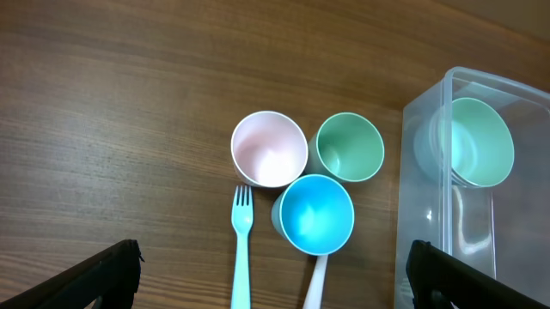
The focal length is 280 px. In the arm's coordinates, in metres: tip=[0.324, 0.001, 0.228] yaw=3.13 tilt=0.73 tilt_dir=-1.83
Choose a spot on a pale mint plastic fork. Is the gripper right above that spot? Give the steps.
Pale mint plastic fork: pixel (243, 211)
Where the gripper would land: (230, 234)
Gap right in the picture ≈ 0.014 m
Gap up in the picture ≈ 0.026 m
Picture right, in the arm's axes = (cos(yaw), sin(yaw)) = (cos(3.13), sin(3.13)) = (-1.000, 0.012)
Picture up, in the arm's axes = (-sin(yaw), cos(yaw)) = (-0.012, -1.000)
Move = gap right × picture right + gap up × picture up = 0.014 × (-1.000, 0.012) + 0.026 × (-0.012, -1.000) = (-0.014, -0.026) m
Goal = tip + move = (0.324, 0.001) + (-0.014, -0.026) = (0.310, -0.025) m
Length of the move = √((-0.014)² + (-0.026)²) = 0.030 m
Lined up (within 0.02 m)? 0.030 ≥ 0.02, so no
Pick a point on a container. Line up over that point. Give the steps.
Container: pixel (485, 223)
Where the gripper would land: (230, 234)
Gap right in the picture ≈ 0.374 m
Gap up in the picture ≈ 0.015 m
Picture right, in the arm's axes = (cos(yaw), sin(yaw)) = (cos(3.13), sin(3.13)) = (-1.000, 0.012)
Picture up, in the arm's axes = (-sin(yaw), cos(yaw)) = (-0.012, -1.000)
Move = gap right × picture right + gap up × picture up = 0.374 × (-1.000, 0.012) + 0.015 × (-0.012, -1.000) = (-0.374, -0.011) m
Goal = tip + move = (0.324, 0.001) + (-0.374, -0.011) = (-0.050, -0.010) m
Length of the move = √((-0.374)² + (-0.011)²) = 0.374 m
Lined up before the move (within 0.02 m)? 0.374 ≥ 0.02, so no
